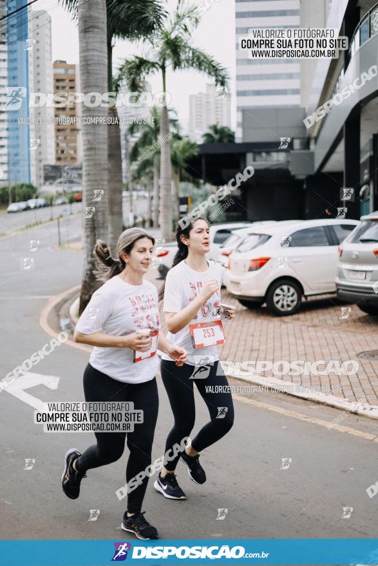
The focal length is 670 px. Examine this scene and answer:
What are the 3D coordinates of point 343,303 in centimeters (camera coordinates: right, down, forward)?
(308, 42, 1324)

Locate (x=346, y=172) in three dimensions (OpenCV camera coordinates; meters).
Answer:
(4.04, -2.82, 17.02)

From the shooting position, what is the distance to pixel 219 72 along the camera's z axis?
2361 centimetres

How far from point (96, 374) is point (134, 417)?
34 centimetres

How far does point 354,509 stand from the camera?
14.0 ft

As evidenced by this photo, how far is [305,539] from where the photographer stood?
12.7ft

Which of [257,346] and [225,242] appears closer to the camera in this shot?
[257,346]

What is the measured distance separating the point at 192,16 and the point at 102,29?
36.3 feet

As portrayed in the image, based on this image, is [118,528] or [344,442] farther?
[344,442]

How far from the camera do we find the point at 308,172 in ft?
117

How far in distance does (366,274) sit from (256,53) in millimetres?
4855

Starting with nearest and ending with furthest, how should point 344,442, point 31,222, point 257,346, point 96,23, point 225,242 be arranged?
point 344,442, point 257,346, point 96,23, point 225,242, point 31,222

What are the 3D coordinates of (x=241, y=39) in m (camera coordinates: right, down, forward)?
(0.98, -4.51, 12.30)

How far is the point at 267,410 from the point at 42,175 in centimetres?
3742

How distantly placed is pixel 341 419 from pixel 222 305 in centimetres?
253

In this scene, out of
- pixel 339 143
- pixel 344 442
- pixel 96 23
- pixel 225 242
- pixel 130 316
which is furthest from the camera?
pixel 339 143

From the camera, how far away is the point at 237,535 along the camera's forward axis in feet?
13.0

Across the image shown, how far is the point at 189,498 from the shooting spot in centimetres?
457

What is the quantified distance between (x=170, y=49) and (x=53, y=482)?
21.2 m

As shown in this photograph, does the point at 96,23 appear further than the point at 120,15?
No

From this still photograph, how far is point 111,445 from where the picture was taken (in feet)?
13.1

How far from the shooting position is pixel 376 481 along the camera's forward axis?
4770mm

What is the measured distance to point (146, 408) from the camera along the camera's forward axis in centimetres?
394
